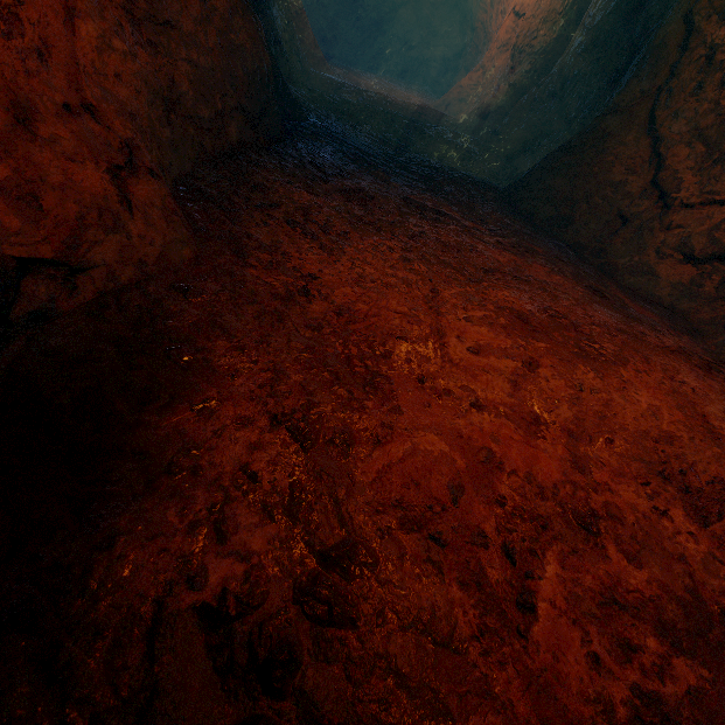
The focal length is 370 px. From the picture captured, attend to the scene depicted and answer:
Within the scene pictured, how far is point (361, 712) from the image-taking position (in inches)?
39.9

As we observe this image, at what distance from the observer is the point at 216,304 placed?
1921mm

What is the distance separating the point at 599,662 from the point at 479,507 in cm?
59

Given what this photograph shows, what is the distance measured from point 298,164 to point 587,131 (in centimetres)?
395

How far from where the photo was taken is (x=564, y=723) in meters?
1.12

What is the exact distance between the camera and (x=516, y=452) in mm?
1811

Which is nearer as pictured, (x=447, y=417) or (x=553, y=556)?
(x=553, y=556)

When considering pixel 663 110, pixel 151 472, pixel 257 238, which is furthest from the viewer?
pixel 663 110

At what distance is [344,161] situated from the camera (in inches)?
179

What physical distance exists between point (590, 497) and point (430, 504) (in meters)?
0.84

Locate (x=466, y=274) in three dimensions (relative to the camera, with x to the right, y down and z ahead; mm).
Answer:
(873, -738, 3143)

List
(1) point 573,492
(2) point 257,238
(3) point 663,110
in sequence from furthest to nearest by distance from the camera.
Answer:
(3) point 663,110 > (2) point 257,238 > (1) point 573,492

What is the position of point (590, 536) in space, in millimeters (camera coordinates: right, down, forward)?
(980, 749, 1621)

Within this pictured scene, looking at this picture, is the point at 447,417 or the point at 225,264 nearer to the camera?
the point at 447,417

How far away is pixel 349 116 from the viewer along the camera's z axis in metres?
6.25

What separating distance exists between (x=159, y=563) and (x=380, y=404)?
1054mm

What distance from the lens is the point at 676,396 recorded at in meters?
2.41

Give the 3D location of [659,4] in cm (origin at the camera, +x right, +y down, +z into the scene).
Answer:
(401, -485, 503)

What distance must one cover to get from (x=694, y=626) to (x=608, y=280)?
351 cm

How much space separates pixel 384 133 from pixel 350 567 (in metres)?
6.79

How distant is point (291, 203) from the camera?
3.02 meters

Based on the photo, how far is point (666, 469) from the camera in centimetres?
199

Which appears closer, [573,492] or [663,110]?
[573,492]
